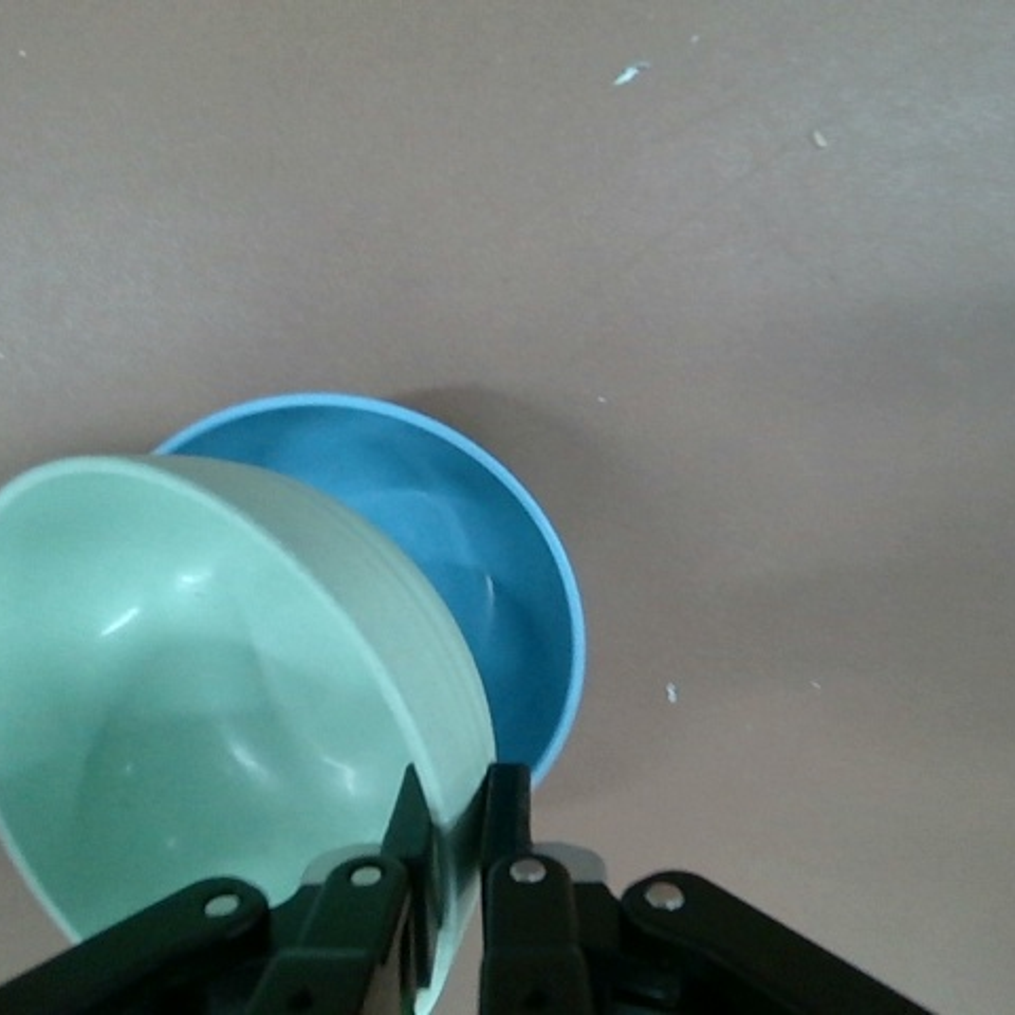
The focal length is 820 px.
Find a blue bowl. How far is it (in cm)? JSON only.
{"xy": [476, 574], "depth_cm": 25.0}
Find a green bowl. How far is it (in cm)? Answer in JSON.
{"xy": [201, 677], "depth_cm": 19.1}
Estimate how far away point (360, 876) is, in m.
0.116
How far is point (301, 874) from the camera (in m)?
0.189
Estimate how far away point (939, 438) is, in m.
0.244
